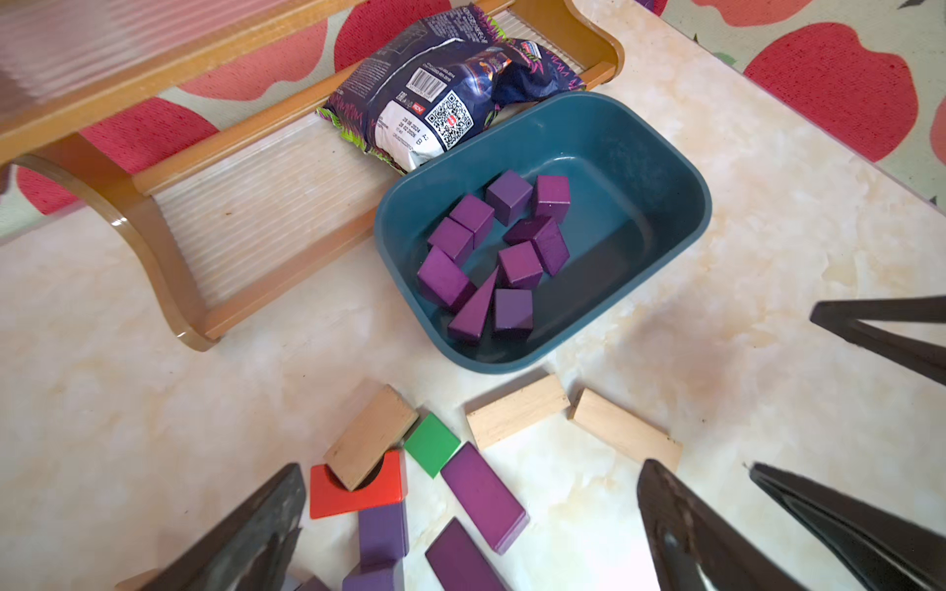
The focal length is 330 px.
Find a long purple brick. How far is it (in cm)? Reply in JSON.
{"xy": [497, 513], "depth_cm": 21.5}
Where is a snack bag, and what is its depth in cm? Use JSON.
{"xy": [428, 91], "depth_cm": 27.5}
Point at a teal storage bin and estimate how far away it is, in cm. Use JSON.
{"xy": [638, 214], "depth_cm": 31.4}
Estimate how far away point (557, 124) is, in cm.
31.0
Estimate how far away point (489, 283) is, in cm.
26.1
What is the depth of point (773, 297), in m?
0.294
